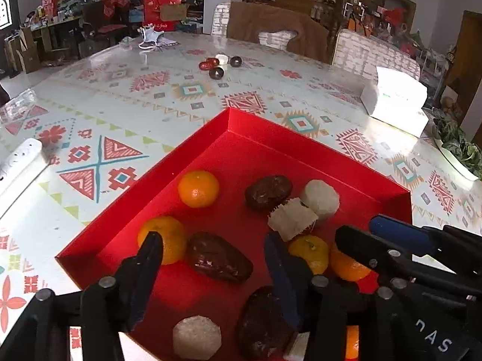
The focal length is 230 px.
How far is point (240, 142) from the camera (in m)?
0.257
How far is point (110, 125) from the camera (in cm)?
27.8
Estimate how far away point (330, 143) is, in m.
0.277
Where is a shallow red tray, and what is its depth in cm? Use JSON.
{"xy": [290, 156], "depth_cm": 24.2}
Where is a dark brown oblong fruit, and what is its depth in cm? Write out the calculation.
Pixel: (219, 257)
Endpoints: (210, 277), (227, 241)
Size in the image = sqrt((227 - 210)^2 + (277 - 241)^2) = 40 px
True size: about 2.6 cm
Depth = focal length * true size / size in the image = 230 * 2.6 / 40 = 14.9 cm
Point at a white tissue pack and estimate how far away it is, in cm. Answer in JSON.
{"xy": [396, 100], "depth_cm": 30.5}
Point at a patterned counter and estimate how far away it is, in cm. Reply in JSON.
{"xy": [126, 100], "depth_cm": 32.5}
